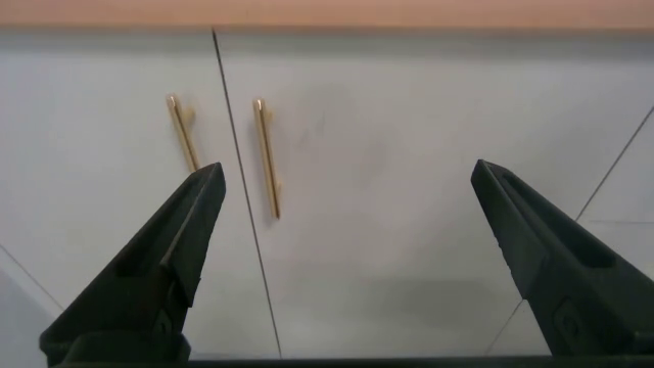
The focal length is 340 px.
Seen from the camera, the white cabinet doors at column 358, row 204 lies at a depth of 39.7 cm.
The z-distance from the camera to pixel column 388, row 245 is 45.0 cm.
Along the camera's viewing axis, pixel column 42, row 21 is 26.3 cm out.
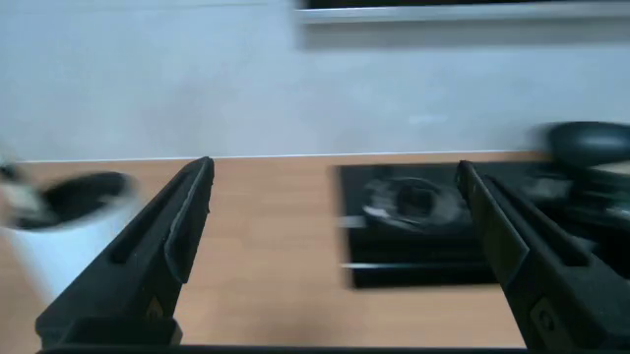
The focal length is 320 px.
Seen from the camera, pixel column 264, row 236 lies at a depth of 61.7 cm.
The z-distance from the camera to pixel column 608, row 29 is 69.1 cm.
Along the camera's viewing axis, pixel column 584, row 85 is 77.6 cm out.
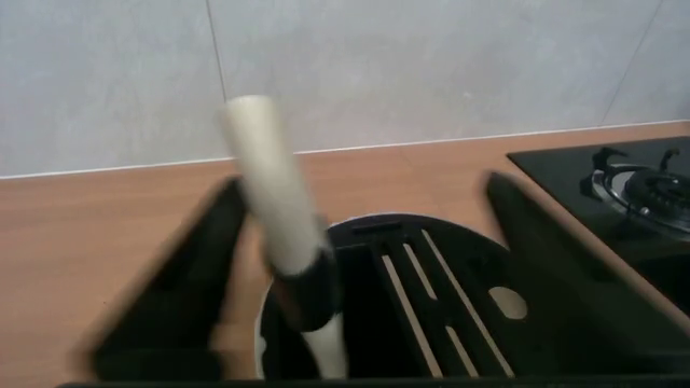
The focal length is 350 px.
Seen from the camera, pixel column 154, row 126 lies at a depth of 59.0 cm.
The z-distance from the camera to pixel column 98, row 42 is 49.7 cm.
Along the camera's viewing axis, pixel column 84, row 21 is 47.8 cm out.
